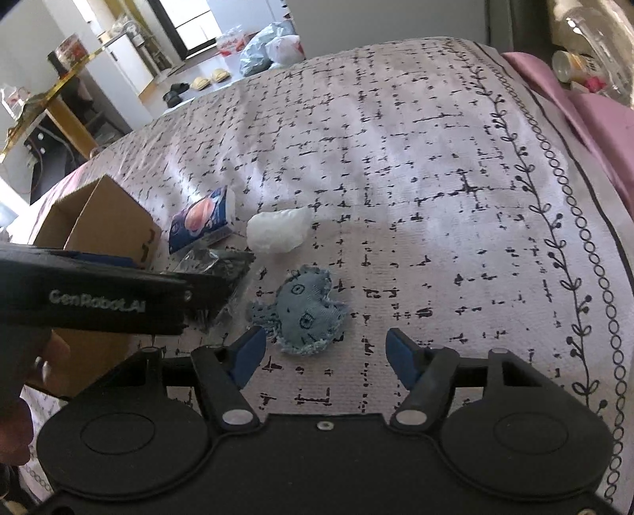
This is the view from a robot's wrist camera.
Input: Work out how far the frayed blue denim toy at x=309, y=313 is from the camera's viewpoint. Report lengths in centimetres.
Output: 18.1 cm
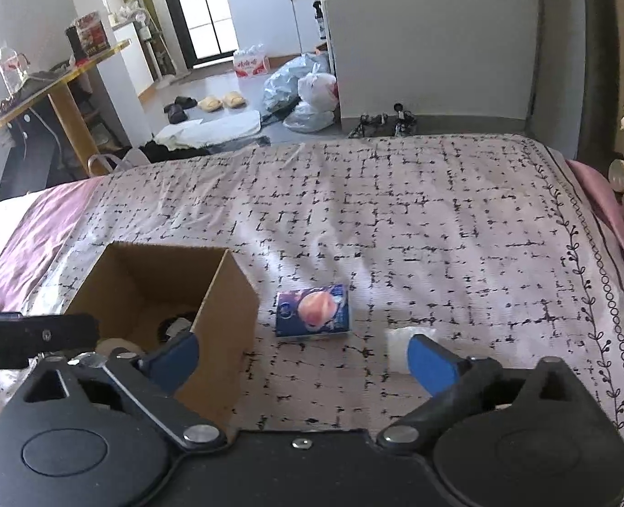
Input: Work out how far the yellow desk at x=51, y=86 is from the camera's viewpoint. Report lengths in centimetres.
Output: 57.9 cm
